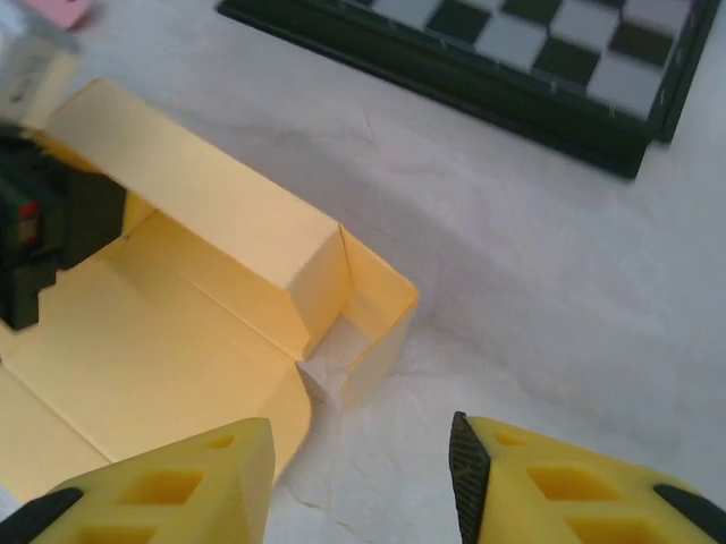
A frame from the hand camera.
**The spot at pixel <330, 138> — depth (centimetres)? Digits only.**
32.4

**Quick one: depth of the spot at pixel <87, 144> (centimetres)? Digits only.**
20.1

**which is nearer, the spot at pixel <42, 71> or the spot at pixel <83, 394>**
spot at pixel <42, 71>

**Given the spot at pixel <205, 113> and the spot at pixel <534, 528>, return the one farther from the camera.**
spot at pixel <205, 113>

**I want to know how far the spot at pixel <534, 528> is from the spot at pixel <312, 116>. (in centimetres) Digits only.**
32.0

**Find the depth of the spot at pixel <312, 116>. (in centimetres) Digits only.**
33.2

